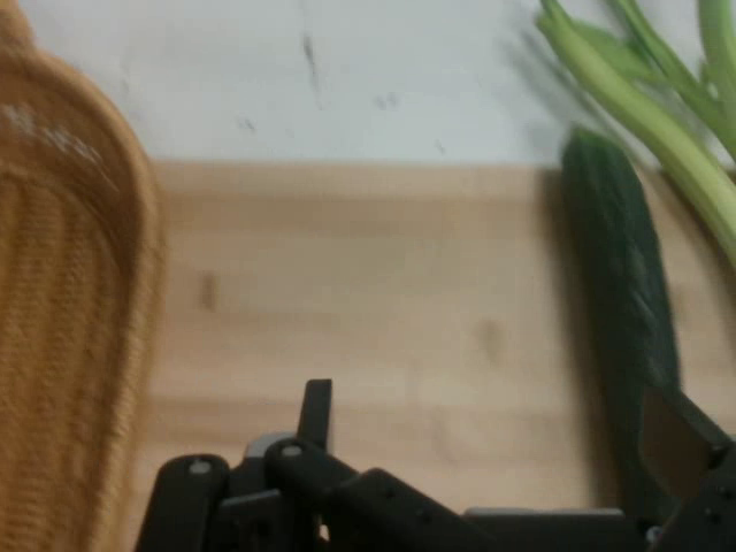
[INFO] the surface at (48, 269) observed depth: 37.8 cm
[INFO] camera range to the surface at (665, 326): 32.7 cm
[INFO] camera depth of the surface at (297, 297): 37.7 cm
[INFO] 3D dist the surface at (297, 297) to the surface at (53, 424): 13.6 cm
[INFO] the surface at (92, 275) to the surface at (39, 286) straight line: 2.8 cm
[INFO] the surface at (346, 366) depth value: 36.4 cm
